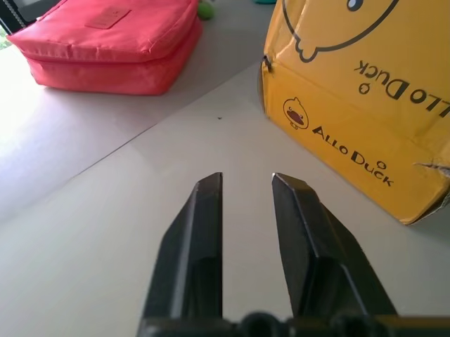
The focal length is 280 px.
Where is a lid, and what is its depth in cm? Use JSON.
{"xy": [88, 31], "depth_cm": 33.5}
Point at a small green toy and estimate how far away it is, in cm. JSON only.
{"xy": [205, 10], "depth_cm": 42.6}
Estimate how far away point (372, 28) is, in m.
0.175
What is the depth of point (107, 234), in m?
0.235
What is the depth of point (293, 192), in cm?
7.8
